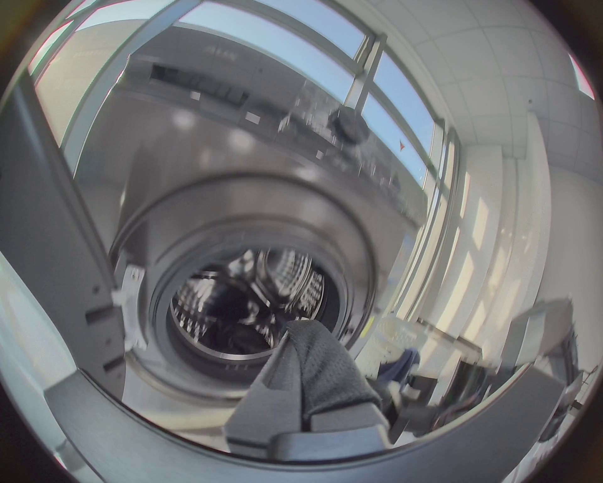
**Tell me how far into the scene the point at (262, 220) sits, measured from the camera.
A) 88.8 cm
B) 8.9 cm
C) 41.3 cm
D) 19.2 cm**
D

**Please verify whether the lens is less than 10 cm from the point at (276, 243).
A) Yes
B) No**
B

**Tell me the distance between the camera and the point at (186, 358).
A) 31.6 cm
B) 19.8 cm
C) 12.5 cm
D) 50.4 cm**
B

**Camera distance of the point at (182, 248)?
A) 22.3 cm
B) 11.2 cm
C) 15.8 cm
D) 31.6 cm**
C

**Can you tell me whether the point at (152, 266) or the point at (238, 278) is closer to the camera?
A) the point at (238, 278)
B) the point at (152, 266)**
B

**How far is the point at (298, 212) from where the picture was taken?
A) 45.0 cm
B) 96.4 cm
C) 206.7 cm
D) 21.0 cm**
D

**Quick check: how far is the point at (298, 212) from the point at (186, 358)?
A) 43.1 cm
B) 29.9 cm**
B

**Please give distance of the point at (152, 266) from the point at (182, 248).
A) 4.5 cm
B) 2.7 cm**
A

